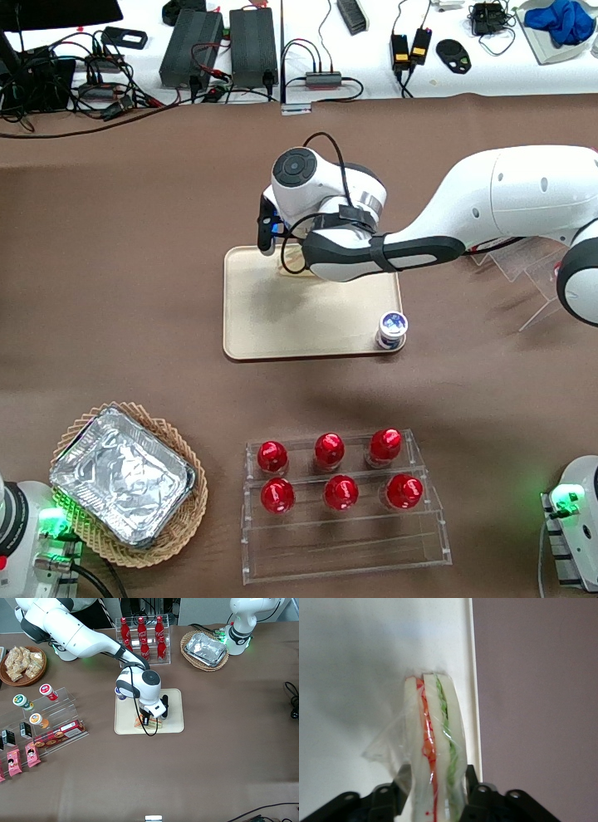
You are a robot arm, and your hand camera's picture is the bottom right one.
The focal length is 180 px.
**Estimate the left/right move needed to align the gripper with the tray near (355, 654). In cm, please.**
Left by 8.3 centimeters.

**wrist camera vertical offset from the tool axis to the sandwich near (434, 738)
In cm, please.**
Up by 3.3 centimeters.

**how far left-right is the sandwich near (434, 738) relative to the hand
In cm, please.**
Left by 0.3 centimeters.

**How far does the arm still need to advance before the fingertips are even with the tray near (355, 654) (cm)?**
Roughly 3.1 centimeters.

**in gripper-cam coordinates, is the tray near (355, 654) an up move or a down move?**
Up.

